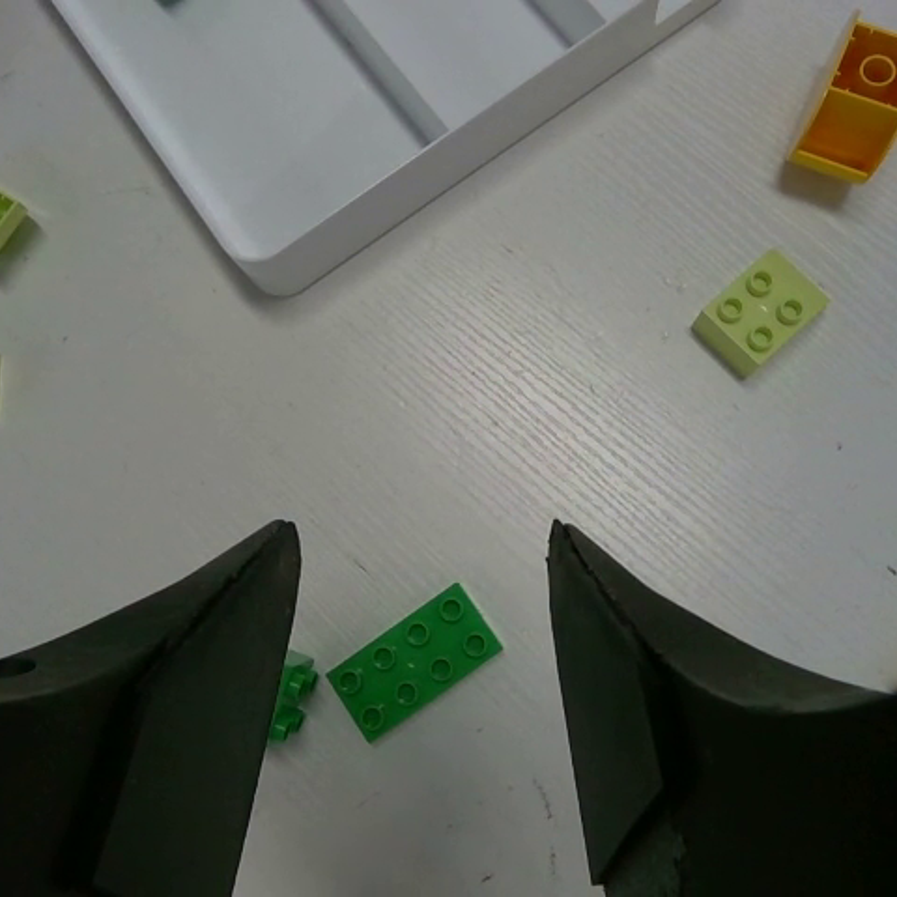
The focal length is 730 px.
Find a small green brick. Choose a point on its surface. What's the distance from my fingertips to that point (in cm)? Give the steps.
Where the fingertips would meet: at (421, 541), depth ≈ 14.9 cm
Small green brick: at (774, 299), depth ≈ 28.6 cm
Forward = object depth - fingertip depth = 28.6 - 14.9 = 13.7 cm
Right of the fingertips ≈ 13.3 cm
Down from the fingertips ≈ -7.9 cm
Distance = sqrt(forward^2 + right^2 + down^2) = sqrt(13.7^2 + 13.3^2 + (-7.9)^2) = 20.7 cm
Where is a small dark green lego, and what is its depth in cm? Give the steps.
Position in the image: (441, 643)
Opposite edges: (348, 709), (480, 615)
Size in pixels = sqrt((480 - 348)^2 + (709 - 615)^2) = 162 px
Actual size ≈ 6.3 cm
Depth = focal length * actual size / size in pixels = 730 * 6.3 / 162 = 28.4 cm
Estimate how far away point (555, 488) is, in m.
0.30
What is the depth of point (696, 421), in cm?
29.9
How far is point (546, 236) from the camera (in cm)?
31.9
